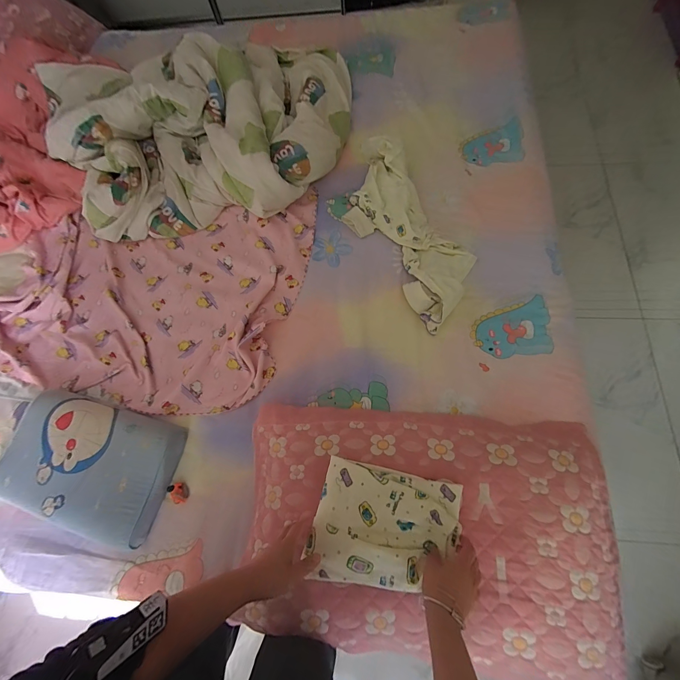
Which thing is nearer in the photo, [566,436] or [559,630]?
[559,630]

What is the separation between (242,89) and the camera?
885 millimetres

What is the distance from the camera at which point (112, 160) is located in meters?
0.916

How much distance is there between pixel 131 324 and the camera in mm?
880

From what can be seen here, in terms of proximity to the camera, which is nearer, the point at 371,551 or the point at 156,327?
the point at 371,551

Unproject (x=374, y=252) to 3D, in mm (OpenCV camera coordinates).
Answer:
(98, -253, 885)

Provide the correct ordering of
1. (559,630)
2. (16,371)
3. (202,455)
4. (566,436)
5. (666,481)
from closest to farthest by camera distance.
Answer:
(559,630)
(566,436)
(202,455)
(16,371)
(666,481)

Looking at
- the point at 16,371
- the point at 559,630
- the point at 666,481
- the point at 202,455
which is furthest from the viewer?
the point at 666,481

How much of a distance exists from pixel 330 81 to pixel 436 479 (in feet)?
4.088

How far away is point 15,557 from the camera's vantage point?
27.74 inches

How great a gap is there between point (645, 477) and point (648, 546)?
9.08 inches

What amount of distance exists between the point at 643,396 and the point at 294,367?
134.0 centimetres

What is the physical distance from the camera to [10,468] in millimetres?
721

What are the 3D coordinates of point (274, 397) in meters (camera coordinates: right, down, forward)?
(-0.165, 0.145, 0.773)

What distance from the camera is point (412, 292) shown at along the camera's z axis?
80.8cm

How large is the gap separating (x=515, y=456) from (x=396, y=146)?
0.846 meters

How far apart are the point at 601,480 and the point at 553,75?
2.092m

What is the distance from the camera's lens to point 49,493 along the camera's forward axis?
699mm

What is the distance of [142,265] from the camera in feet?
3.136

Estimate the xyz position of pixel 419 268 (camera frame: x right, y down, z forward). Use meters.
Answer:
(0.209, -0.189, 0.812)

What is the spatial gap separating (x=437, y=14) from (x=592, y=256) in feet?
3.814

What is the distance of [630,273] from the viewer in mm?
1337
